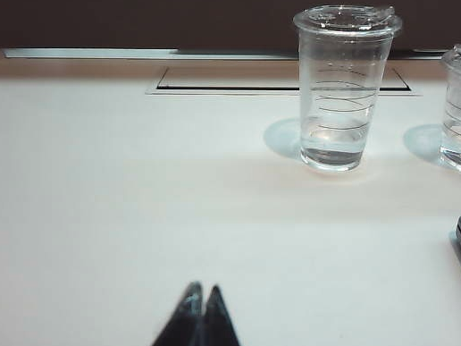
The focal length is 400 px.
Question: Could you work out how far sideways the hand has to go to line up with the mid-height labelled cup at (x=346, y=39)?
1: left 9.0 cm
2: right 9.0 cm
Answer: 2

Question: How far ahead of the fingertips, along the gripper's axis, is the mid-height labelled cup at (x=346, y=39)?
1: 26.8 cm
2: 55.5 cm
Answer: 1

